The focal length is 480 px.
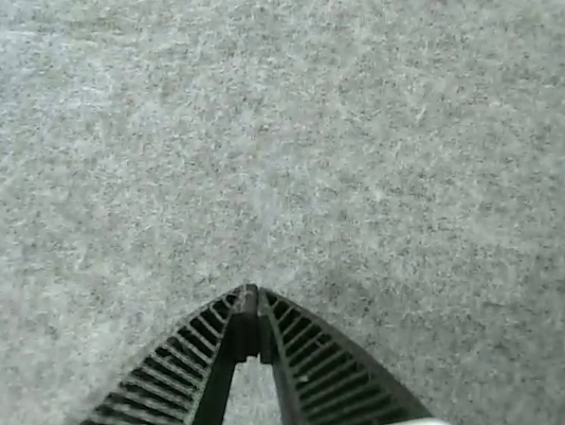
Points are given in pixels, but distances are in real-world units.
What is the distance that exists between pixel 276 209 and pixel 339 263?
0.090ft

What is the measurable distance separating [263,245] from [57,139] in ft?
0.292

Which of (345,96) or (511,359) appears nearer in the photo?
(511,359)

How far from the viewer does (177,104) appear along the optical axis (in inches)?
7.00

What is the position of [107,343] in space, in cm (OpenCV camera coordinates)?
(-5.6, 4.2, 15.4)

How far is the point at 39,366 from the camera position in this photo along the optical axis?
6.06 inches

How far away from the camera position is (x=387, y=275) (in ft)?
0.496

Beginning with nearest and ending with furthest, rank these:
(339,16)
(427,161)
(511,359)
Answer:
1. (511,359)
2. (427,161)
3. (339,16)

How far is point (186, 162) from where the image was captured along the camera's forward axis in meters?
0.170

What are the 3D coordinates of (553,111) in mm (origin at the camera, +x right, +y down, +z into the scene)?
(90, -33, 162)

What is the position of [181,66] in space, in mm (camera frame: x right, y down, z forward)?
(-38, -56, 183)

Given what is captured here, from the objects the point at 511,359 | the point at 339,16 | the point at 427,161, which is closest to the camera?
the point at 511,359

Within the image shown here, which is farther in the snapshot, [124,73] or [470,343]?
[124,73]

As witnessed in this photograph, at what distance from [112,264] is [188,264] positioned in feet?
0.086

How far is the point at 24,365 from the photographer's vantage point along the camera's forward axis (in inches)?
6.08

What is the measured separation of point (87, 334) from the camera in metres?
0.155

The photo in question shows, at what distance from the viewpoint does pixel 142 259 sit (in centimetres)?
16.1

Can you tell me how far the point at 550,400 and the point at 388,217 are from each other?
68mm

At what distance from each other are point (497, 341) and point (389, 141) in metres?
0.071

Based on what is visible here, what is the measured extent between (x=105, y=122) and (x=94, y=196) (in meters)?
0.029

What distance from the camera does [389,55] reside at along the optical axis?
17.5 cm

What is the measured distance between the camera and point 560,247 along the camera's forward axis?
0.148 metres
